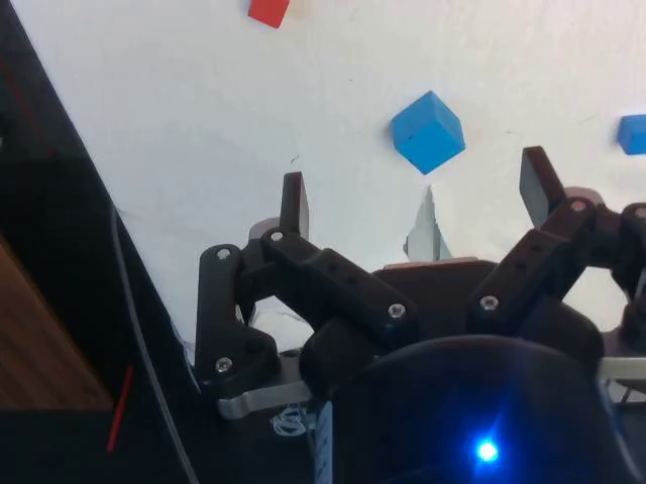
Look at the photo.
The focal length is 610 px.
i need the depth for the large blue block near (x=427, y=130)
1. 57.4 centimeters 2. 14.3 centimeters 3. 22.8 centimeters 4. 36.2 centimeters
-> 1
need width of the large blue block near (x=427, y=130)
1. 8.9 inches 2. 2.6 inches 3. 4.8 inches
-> 2
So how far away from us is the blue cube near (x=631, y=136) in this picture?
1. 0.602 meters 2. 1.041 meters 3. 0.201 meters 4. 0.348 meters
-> 1
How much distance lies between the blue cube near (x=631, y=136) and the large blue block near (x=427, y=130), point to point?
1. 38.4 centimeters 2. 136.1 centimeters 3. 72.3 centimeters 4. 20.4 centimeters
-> 4
